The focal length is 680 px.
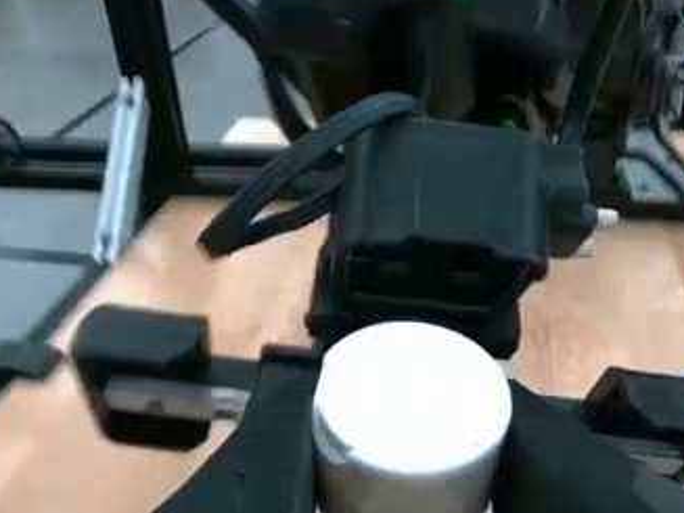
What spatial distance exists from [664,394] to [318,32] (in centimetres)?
13.9

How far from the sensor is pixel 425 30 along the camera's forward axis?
0.640 feet

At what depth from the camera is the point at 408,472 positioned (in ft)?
0.28

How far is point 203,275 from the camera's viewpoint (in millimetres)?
520

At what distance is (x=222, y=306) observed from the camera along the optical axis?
1.583 ft

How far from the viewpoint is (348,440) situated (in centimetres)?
8.8

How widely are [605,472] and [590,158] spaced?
501mm

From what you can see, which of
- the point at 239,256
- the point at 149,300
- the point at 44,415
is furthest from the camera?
the point at 239,256

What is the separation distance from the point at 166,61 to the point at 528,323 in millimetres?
366

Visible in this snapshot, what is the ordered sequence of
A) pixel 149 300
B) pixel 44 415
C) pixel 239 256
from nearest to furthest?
pixel 44 415 → pixel 149 300 → pixel 239 256

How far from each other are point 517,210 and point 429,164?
0.02 metres

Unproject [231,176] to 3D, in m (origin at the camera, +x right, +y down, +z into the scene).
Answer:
(-0.102, -0.073, 0.632)

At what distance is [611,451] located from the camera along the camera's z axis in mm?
77

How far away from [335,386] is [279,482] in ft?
0.09

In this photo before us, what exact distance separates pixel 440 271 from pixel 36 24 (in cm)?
483.4

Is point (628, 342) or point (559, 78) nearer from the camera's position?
point (559, 78)

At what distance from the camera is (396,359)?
98mm

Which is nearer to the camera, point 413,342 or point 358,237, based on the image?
point 413,342

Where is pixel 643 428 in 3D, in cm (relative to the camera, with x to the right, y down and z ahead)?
(8.2, 4.7, 18.1)

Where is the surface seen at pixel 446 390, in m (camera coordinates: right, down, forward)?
(0.015, 0.019, 0.094)

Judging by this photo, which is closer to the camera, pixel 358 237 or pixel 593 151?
pixel 358 237

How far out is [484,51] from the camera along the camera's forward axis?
0.25 m

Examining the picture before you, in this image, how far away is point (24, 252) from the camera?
2.27 meters
